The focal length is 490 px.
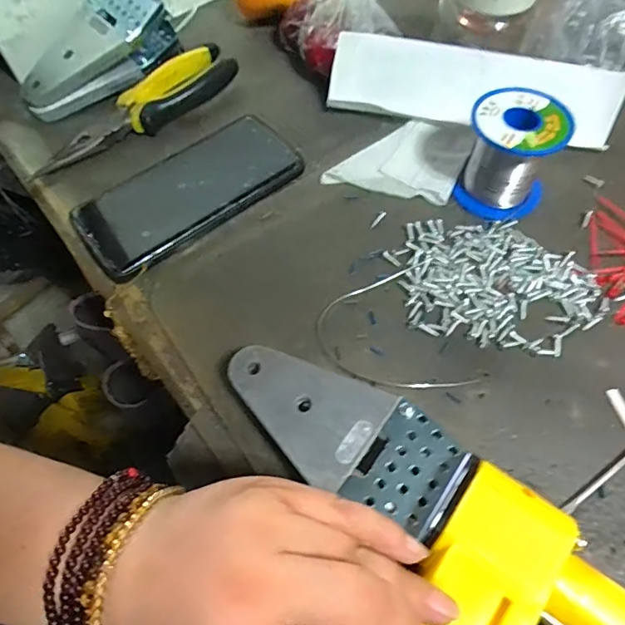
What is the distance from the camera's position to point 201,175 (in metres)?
0.37

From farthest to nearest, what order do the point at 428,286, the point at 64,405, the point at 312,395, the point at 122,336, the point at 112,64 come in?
the point at 64,405 > the point at 112,64 > the point at 122,336 > the point at 428,286 > the point at 312,395

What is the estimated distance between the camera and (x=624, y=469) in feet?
0.90

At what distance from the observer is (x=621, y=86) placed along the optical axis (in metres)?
0.37

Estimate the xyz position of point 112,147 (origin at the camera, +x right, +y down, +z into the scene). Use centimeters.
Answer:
(-16.1, -13.3, 39.4)

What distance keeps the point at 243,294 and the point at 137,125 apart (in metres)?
0.18

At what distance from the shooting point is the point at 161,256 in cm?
33.9

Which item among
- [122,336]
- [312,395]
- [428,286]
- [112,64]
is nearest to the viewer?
[312,395]

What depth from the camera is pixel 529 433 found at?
0.28 meters

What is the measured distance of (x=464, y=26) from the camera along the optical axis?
1.269ft

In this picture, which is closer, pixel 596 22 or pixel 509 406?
pixel 509 406

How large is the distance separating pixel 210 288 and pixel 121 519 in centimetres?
16.6

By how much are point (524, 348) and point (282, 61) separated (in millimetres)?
340

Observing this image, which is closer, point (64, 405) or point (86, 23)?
point (86, 23)

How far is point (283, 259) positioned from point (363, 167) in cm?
10.4

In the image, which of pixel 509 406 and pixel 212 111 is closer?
pixel 509 406

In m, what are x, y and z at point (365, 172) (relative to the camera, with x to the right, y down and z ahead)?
(0.041, -0.109, 0.380)

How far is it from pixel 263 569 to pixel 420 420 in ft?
0.42

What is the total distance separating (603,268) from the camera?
33.6cm

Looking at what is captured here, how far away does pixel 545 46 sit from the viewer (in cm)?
41.9

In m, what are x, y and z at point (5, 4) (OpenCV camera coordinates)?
(-0.246, -0.246, 0.391)

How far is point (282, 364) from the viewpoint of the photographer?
0.922 ft

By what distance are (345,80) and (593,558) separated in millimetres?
369
